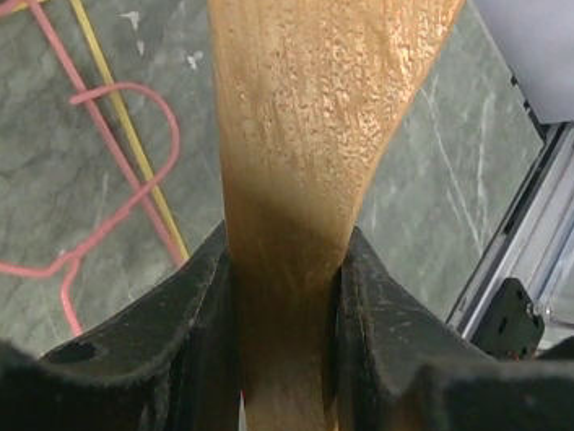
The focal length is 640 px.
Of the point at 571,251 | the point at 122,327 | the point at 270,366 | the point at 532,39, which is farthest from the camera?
the point at 571,251

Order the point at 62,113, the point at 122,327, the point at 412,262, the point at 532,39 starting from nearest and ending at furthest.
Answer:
the point at 122,327
the point at 62,113
the point at 412,262
the point at 532,39

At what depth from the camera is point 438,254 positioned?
502mm

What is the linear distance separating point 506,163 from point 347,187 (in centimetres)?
49.8

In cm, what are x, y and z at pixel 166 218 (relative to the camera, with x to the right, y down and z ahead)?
(-6.6, 0.1, 35.8)

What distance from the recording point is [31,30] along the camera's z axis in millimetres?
315

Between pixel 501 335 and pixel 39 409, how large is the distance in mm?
538

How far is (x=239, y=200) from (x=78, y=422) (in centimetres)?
6.5

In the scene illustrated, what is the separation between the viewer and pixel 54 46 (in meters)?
0.312

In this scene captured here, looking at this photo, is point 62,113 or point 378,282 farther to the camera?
point 62,113

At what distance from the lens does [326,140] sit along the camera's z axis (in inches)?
3.99

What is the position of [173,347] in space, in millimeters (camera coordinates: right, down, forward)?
(-13, 15, 76)

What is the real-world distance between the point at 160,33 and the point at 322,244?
0.921ft

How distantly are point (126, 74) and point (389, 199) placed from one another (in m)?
0.214

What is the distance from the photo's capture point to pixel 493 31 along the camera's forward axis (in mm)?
600

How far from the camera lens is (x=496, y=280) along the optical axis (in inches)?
21.36

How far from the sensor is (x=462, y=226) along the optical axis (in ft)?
1.712

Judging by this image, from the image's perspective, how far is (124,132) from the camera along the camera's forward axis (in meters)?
0.344

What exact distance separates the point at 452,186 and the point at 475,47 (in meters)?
0.128

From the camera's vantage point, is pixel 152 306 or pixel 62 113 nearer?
pixel 152 306

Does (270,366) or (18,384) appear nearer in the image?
(18,384)

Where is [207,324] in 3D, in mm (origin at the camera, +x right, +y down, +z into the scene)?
(-11, 15, 89)

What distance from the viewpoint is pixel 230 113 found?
10.1cm
